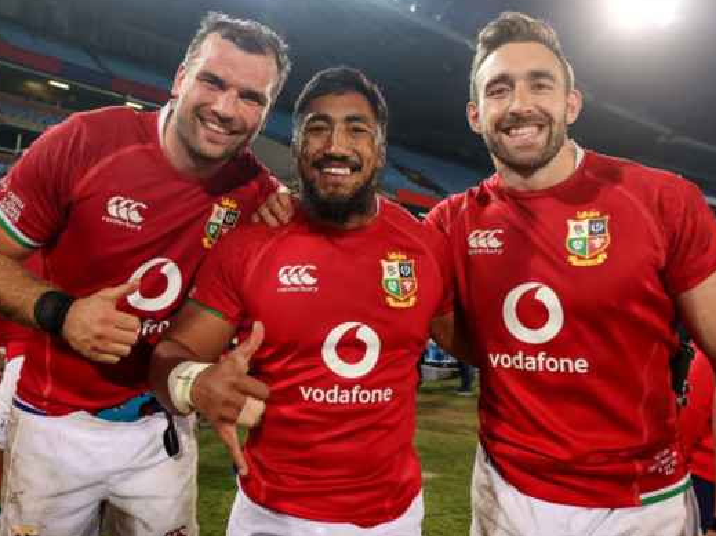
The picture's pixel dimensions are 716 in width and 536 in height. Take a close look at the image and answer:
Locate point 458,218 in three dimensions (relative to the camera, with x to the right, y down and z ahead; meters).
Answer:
(0.41, -0.20, 2.02)

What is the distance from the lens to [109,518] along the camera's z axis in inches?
83.9

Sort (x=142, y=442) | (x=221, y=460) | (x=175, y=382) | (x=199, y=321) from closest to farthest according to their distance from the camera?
(x=175, y=382) < (x=199, y=321) < (x=142, y=442) < (x=221, y=460)

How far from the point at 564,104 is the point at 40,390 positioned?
2346 mm

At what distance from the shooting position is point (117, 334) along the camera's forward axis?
4.66ft

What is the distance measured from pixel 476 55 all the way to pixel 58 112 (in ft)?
63.6

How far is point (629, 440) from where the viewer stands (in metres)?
1.62

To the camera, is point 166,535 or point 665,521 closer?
point 665,521

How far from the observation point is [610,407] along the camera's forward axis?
1630mm

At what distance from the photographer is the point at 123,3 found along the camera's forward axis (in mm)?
19424

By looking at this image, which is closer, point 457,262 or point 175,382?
point 175,382

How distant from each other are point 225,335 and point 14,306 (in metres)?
0.67

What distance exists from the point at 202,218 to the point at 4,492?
137cm

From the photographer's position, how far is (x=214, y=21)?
2.17m

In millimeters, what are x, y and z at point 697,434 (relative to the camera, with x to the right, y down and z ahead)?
(1381, 681, 2021)

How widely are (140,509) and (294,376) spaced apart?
0.97 meters

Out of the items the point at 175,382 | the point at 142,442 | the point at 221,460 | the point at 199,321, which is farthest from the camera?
the point at 221,460

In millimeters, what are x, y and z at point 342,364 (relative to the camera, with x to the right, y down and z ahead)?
(-52, 334, 1724)

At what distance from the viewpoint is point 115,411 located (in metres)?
2.03

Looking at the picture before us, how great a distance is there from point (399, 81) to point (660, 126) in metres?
12.9

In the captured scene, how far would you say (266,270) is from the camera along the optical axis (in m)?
1.77

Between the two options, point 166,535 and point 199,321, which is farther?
point 166,535

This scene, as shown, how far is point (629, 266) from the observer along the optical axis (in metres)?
1.63
